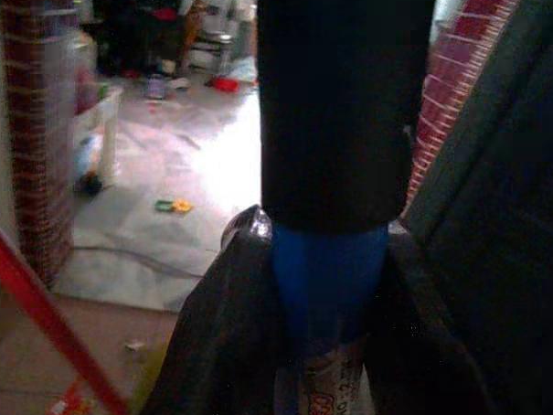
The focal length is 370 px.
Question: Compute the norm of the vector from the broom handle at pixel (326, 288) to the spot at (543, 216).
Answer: It's about 995 mm.

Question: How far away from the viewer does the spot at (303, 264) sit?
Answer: Somewhere near 62 mm.

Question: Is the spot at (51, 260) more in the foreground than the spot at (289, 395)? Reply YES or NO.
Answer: NO

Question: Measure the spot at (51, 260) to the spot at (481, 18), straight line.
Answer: Roughly 1225 mm in a straight line.

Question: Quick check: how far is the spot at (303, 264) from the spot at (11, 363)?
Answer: Looks like 1085 mm.

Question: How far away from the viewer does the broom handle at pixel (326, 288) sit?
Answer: The broom handle at pixel (326, 288) sits about 64 mm away.

